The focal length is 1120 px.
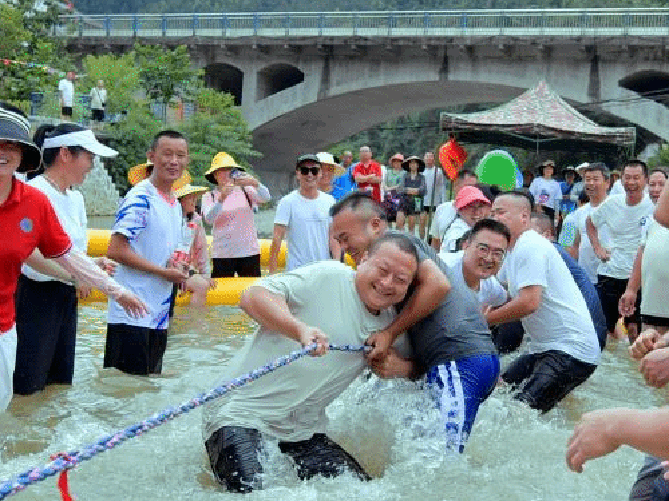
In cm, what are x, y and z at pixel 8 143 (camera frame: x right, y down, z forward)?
(-160, -53, 537)

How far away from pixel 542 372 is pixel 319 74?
35695 mm

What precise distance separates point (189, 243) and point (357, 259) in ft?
10.1

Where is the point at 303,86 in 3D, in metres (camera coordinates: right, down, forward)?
(-1.19, -6.18, 42.21)

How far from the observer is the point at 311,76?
42.2 metres

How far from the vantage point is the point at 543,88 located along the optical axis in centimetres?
2470

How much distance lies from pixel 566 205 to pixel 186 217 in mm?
10630

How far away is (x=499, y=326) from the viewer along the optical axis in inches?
370

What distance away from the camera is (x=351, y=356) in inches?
205

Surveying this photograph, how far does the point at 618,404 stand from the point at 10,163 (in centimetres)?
495

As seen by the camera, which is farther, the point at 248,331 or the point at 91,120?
the point at 91,120

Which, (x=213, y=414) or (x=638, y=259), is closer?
(x=213, y=414)

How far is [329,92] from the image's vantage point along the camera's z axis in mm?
41700

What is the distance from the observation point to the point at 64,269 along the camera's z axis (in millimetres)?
5865

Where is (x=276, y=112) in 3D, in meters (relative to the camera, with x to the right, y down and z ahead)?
(-2.25, -5.31, 43.19)

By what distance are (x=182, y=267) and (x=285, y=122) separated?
124 feet

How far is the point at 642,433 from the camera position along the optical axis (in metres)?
2.55

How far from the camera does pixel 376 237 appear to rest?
19.4ft

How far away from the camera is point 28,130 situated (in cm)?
562

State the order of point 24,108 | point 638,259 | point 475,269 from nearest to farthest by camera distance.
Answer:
point 475,269 → point 638,259 → point 24,108

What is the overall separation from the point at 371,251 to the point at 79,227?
2.63 m

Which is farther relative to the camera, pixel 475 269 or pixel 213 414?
pixel 475 269

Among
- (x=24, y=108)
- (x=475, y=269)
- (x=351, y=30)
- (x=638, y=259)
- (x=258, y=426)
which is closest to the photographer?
(x=258, y=426)
